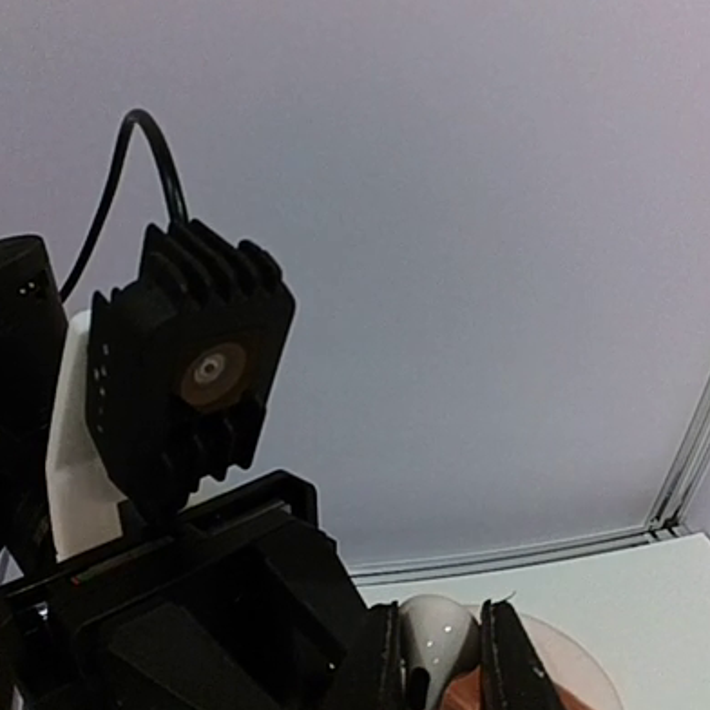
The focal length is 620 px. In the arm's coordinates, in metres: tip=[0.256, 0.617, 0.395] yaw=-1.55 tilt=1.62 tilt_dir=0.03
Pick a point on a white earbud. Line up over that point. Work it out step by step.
White earbud: at (439, 629)
Spot straight below the gripper: (439, 630)
Gap right in the image ≈ -0.001 m
Gap up in the image ≈ -0.004 m
Image right, in the arm's axes = (cos(yaw), sin(yaw)) = (cos(-1.55), sin(-1.55)) = (0.021, -1.000)
Image up, in the arm's axes = (-sin(yaw), cos(yaw)) = (1.000, 0.021)
Move = gap right × image right + gap up × image up = -0.001 × (0.021, -1.000) + (-0.004) × (1.000, 0.021) = (-0.004, 0.001) m
Target = tip + move = (0.256, 0.617) + (-0.004, 0.001) = (0.252, 0.618) m
Distance to move = √((-0.004)² + 0.001²) = 0.004 m
Lined up before the move (within 0.02 m)? 0.004 < 0.02, so yes
